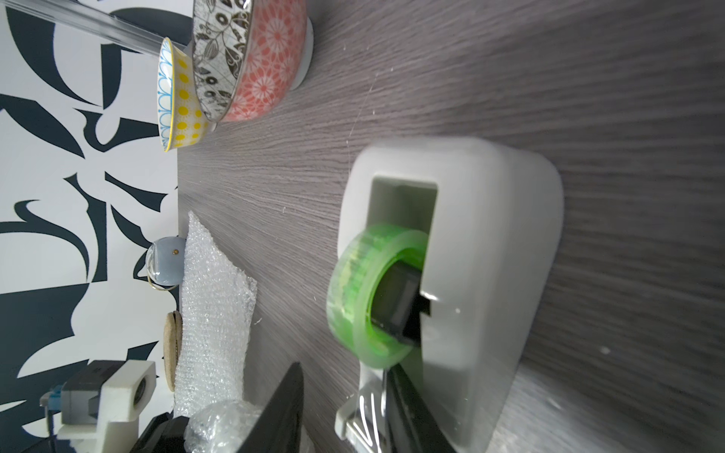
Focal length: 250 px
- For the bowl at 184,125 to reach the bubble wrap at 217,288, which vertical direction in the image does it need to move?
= down
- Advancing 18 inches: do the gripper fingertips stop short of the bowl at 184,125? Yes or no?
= no
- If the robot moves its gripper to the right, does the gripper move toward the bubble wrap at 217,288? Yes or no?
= no
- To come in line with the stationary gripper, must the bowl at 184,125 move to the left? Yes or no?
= no
